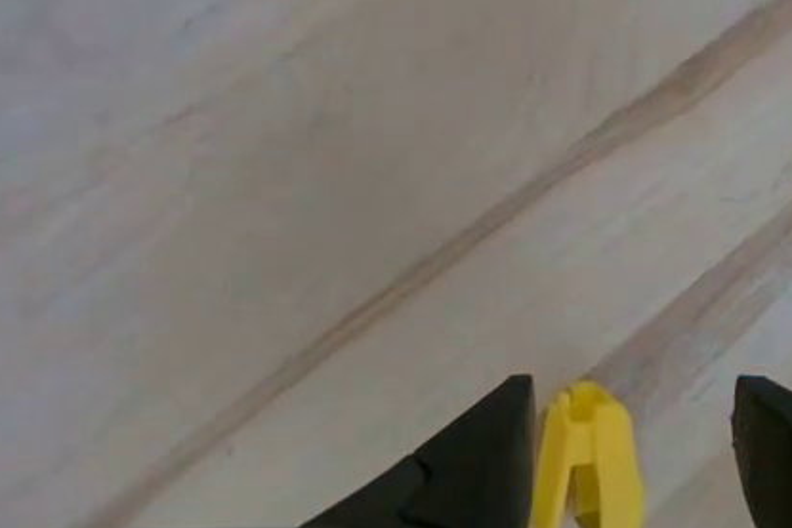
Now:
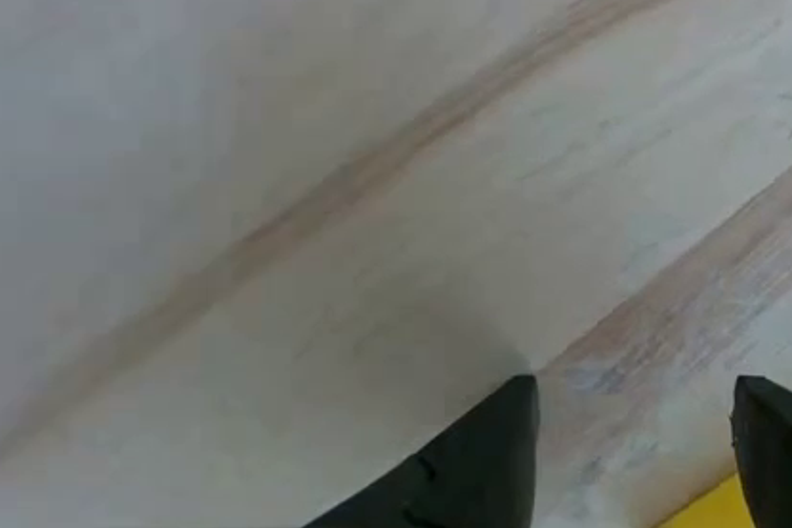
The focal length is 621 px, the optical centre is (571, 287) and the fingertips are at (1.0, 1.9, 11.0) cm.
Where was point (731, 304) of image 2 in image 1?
[695, 350]
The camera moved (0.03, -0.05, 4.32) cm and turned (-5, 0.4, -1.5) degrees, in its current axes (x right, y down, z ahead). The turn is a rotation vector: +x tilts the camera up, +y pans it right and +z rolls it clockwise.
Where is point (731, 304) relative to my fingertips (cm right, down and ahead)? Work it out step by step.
In image 1: (695, 350)
Lens distortion: small
With the camera's turn undone = (695, 350) rotated by (5, -0.4, 1.5) degrees = (689, 299)
Shift in x = 689 − 731 = -42 px
Pixels from centre = 689 − 571 = 118 px
Depth = (focal length × move right − pixels from centre × move ahead) ÷ shift = (621 × 0.03 − 118 × 4.32) ÷ (-42) = (18.63 − 509.76) ÷ (-42) = -491.13 ÷ (-42) = 11.7 cm
Right of the camera = (x − centre x) × depth ÷ focal length = (731 − 571) × 11.7 ÷ 621 = 3.0 cm
Down from the camera = (y − centre y) × depth ÷ focal length = (304 − 287) × 11.7 ÷ 621 = 0.3 cm
From the fingertips = (right, down, depth) − fingertips = (3.0, 0.3, 11.7) − (1.0, 1.9, 11.0) = (2.0, -1.6, 0.7) cm
If I closed now, would that point be between the fingertips? maybe
